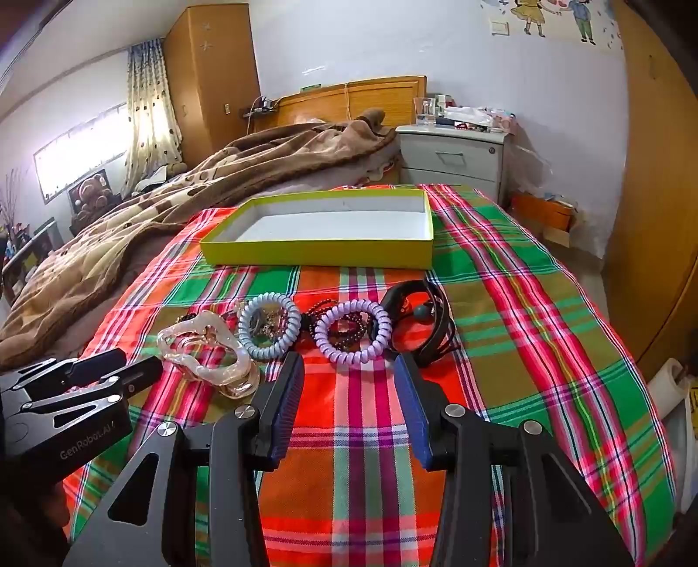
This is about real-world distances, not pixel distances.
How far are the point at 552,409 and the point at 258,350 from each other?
216mm

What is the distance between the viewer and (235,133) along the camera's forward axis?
1.726 m

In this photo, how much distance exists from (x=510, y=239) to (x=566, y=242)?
90.3 cm

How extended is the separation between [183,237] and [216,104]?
6.133 feet

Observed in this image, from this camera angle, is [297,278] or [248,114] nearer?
[297,278]

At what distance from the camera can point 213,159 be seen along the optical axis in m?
1.192

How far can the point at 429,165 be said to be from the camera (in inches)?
34.31

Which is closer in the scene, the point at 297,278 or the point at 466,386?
the point at 466,386

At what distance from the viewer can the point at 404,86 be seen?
103.2 centimetres

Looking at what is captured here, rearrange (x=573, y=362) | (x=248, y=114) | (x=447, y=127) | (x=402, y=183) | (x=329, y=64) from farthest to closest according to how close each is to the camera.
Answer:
(x=248, y=114) > (x=329, y=64) > (x=402, y=183) > (x=447, y=127) > (x=573, y=362)

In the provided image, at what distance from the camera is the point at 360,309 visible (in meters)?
0.195

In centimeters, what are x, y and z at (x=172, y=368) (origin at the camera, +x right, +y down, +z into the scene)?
(-15.2, 6.5, 19.1)

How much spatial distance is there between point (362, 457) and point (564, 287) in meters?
0.249

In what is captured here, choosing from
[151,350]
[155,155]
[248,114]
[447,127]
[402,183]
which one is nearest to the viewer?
[151,350]

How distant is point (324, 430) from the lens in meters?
0.144

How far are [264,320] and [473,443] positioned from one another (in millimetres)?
185

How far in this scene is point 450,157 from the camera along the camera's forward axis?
0.806 m

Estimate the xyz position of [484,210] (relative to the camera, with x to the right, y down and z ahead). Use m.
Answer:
(0.207, -0.124, 0.354)

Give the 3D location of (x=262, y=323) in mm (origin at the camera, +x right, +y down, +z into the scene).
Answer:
(-69, 25, 212)

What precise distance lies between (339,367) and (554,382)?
0.517ft

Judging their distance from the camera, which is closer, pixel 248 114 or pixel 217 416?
pixel 217 416

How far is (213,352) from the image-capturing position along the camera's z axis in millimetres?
204

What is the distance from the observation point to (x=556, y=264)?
239 mm
